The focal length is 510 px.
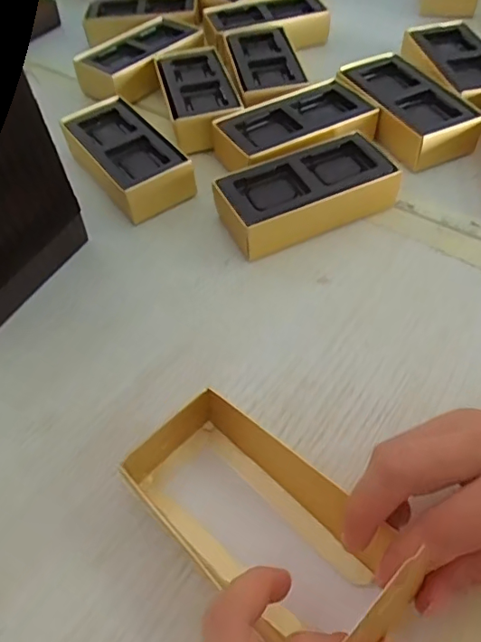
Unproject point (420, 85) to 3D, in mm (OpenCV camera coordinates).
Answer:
(141, -185, 398)

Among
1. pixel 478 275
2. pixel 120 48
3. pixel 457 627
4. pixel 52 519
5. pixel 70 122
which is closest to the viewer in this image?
pixel 457 627

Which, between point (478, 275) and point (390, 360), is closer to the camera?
point (390, 360)

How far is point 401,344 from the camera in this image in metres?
0.294

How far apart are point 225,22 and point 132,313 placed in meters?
0.349

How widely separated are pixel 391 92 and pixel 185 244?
22.0 centimetres

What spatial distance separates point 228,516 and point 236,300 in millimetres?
131

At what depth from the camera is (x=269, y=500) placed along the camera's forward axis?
0.789ft

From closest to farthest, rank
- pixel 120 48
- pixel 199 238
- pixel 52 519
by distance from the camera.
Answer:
1. pixel 52 519
2. pixel 199 238
3. pixel 120 48

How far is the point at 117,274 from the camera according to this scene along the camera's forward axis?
0.339 meters

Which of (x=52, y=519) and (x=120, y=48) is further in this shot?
(x=120, y=48)

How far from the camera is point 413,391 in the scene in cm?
27.6

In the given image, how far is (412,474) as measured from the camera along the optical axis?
18.0cm

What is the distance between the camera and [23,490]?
0.250 m

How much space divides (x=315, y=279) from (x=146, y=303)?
10.9 cm

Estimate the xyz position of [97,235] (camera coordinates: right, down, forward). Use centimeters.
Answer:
(-10.2, -6.1, 36.1)

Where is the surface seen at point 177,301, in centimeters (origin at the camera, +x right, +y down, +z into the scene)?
(-4.0, -1.2, 32.1)

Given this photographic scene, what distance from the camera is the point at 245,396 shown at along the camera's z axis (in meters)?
0.280

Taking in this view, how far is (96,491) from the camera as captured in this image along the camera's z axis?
249mm

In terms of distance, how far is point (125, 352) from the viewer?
30.3 cm

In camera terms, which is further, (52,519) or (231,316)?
(231,316)

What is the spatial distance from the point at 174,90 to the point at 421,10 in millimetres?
303

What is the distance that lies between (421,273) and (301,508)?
16.9 cm
